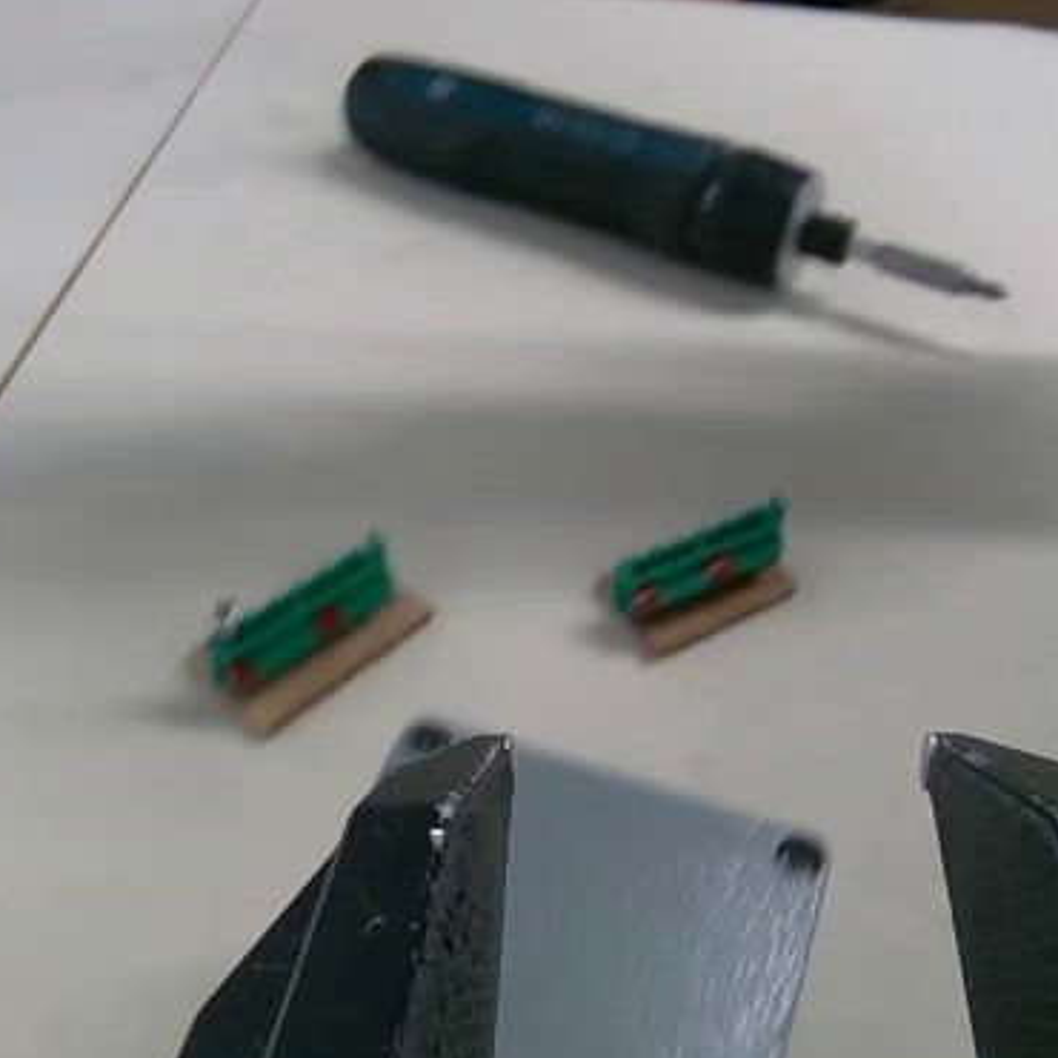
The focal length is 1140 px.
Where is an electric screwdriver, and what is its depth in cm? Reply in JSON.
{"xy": [733, 210], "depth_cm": 35.8}
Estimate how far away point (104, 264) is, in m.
0.365
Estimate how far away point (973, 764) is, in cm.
8.6
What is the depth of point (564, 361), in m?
0.345
